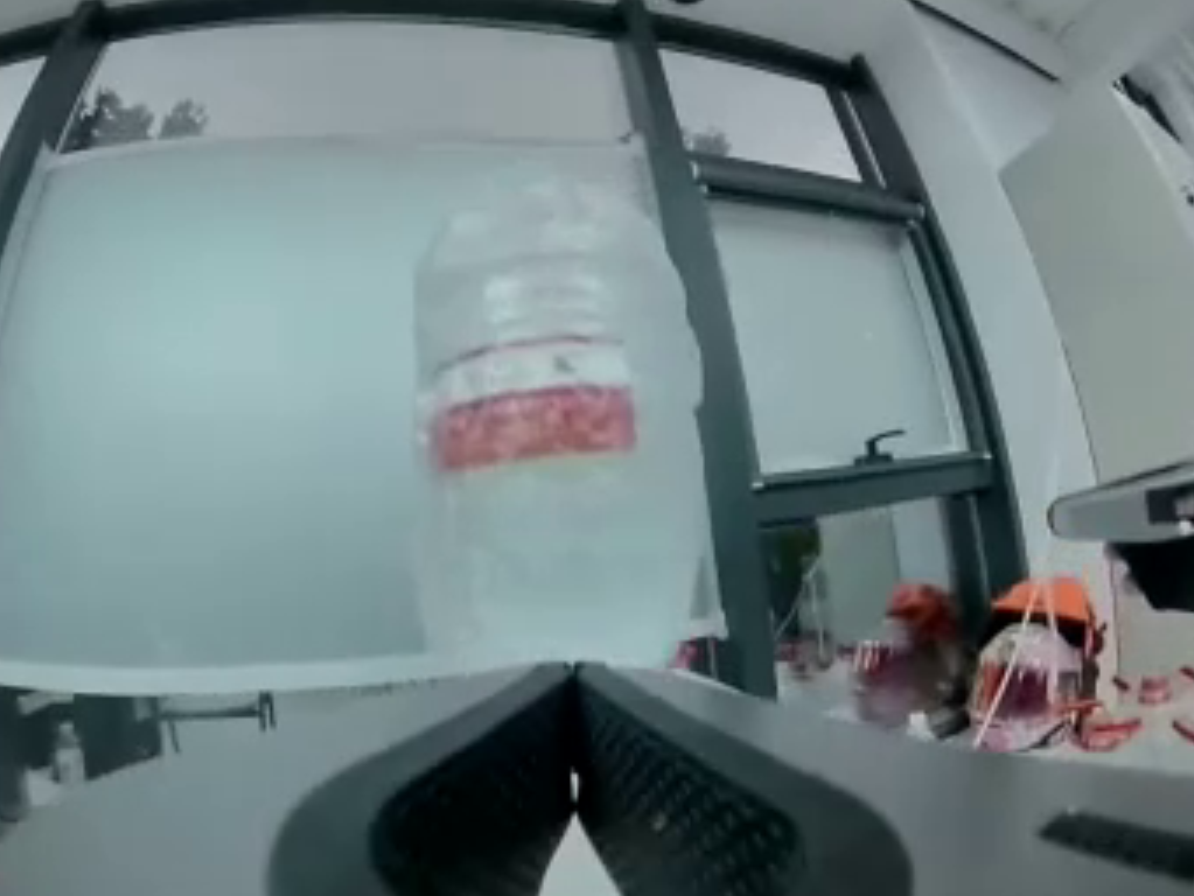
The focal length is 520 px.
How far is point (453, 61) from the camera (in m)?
1.313
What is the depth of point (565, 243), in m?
0.457
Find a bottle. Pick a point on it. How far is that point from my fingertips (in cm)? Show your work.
Where the fingertips would meet: at (595, 649), depth ≈ 11.0 cm
Bottle: at (561, 470), depth ≈ 40.1 cm
Ahead = object depth - fingertip depth = 40.1 - 11.0 = 29.1 cm
Right of the fingertips ≈ -0.6 cm
Down from the fingertips ≈ -0.5 cm
Distance = sqrt(ahead^2 + right^2 + down^2) = sqrt(29.1^2 + (-0.6)^2 + (-0.5)^2) = 29.1 cm
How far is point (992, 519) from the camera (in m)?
1.229
